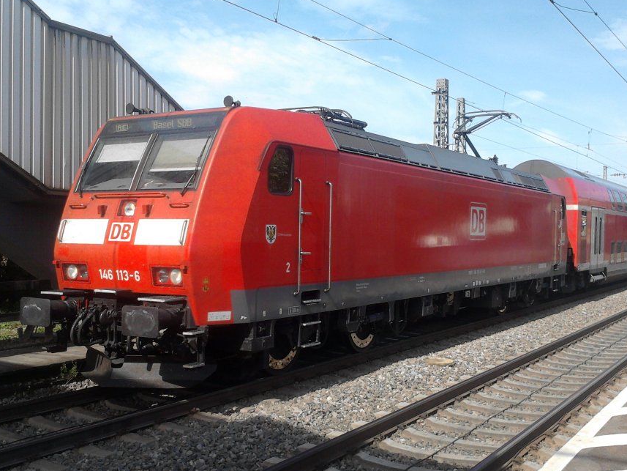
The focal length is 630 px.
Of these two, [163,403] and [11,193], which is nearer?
[163,403]

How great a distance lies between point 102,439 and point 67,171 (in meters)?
8.32

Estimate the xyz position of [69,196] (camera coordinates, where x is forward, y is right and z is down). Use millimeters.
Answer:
(8047, -3129, -496)

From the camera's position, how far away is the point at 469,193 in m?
12.3

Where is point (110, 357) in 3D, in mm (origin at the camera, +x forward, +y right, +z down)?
(7056, -2296, 1380)

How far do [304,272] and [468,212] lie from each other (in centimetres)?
532

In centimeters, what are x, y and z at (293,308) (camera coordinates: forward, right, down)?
(777, -25, 90)

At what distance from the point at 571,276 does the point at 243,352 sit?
15.2 metres

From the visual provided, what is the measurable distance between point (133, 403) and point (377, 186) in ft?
15.2

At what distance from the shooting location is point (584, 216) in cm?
1977

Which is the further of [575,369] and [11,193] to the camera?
[11,193]

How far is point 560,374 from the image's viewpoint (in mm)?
9204

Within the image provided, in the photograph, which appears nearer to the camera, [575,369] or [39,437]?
[39,437]

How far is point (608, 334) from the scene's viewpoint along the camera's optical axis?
42.5 ft

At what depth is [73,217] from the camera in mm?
7846

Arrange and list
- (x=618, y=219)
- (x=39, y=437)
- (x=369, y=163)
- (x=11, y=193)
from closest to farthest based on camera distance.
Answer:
(x=39, y=437)
(x=369, y=163)
(x=11, y=193)
(x=618, y=219)

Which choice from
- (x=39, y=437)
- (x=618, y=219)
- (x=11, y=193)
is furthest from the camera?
(x=618, y=219)

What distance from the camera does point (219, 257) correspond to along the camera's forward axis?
678 centimetres

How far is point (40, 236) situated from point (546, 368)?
1007 cm

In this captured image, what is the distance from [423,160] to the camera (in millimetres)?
10961

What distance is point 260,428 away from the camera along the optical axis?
631 cm

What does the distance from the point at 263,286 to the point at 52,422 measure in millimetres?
2636

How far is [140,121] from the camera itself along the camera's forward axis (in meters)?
8.01
